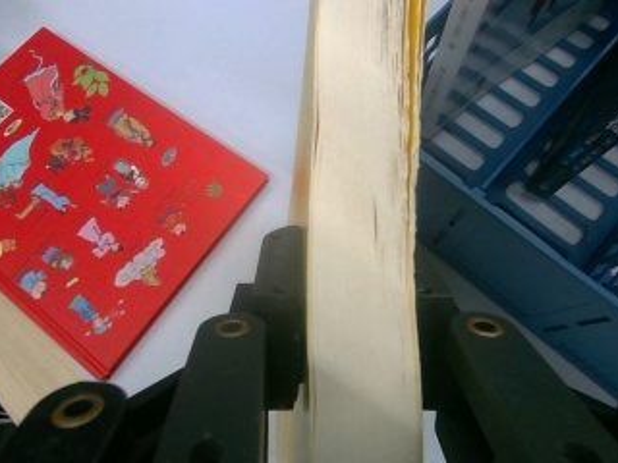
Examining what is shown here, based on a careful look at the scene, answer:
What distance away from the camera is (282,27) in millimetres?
350

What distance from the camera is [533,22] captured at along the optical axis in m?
0.280

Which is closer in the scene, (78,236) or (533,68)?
(78,236)

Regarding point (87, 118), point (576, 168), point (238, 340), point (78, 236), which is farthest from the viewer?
point (87, 118)

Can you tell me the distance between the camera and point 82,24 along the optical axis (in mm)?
360

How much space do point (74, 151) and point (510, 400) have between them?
33.4 centimetres

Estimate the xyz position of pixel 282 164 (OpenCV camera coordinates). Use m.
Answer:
(-0.020, -0.049, 0.312)

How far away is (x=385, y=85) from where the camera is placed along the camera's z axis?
83mm

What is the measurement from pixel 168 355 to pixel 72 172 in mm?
153

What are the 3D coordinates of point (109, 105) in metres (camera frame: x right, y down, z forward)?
(-0.155, -0.098, 0.319)

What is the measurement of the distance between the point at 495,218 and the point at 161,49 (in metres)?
0.297

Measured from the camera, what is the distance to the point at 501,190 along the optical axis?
0.970 ft

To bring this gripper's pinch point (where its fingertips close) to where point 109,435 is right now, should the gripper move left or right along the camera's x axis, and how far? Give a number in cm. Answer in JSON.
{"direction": "left", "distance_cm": 3.1}

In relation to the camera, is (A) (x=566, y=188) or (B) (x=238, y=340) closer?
(B) (x=238, y=340)

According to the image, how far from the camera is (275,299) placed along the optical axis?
7.7cm

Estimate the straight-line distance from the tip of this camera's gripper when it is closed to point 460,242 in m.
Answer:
0.158

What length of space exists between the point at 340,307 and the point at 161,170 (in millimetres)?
261

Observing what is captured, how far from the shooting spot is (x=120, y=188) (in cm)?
29.8

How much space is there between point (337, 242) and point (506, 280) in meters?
0.201

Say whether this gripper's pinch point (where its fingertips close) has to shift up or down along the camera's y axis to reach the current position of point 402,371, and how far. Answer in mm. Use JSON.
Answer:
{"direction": "down", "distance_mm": 17}

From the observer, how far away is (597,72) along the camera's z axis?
27.0 cm

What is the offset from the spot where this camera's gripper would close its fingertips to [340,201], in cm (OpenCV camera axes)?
(0.0, -1.2, -3.6)

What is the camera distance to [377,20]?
0.085m

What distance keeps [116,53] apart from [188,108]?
88 mm

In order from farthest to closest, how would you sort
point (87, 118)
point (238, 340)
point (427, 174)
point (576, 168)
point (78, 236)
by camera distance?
1. point (87, 118)
2. point (78, 236)
3. point (576, 168)
4. point (427, 174)
5. point (238, 340)

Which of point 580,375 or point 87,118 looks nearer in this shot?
point 580,375

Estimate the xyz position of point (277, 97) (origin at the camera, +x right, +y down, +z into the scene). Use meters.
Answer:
(-0.025, -0.106, 0.330)
